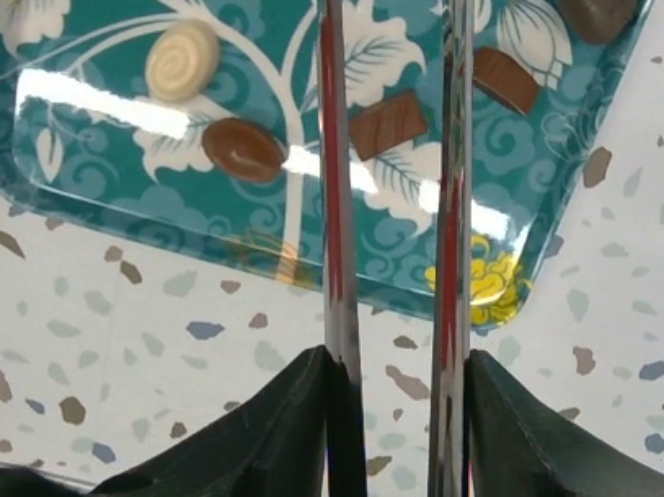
Q: From where this photo was taken, how far away is the spot at pixel column 163, row 116, in cm? Don't use digits.
A: Thirty-one centimetres
Q: In terms of distance to the camera, which is greater: the spot at pixel column 106, row 475 or the spot at pixel column 506, row 206?
A: The spot at pixel column 106, row 475
Q: How far away does the spot at pixel column 250, row 2 sit from the point where this was shot, in cm? Don't use digits.
A: Twenty-nine centimetres
Q: Work out how far the spot at pixel column 20, row 258 is from the camera's viewpoint. Report lengths in cm. Don't use digits.
A: Thirty-five centimetres
Q: Check whether the distance from the camera to the spot at pixel column 289, row 313 is below 20 centimetres.
A: Nope
Q: How far off is the spot at pixel column 72, row 150 from whoever took this picture, in cm? Don't use digits.
A: Thirty-two centimetres
Q: What is the direct line distance between the spot at pixel column 20, row 258 and the spot at pixel column 250, row 2, in cm? Don't use digits.
A: Eighteen centimetres
Q: What distance is there between the spot at pixel column 506, row 206 and the spot at pixel column 163, row 116, in cm? Don't use digits.
A: Seventeen centimetres
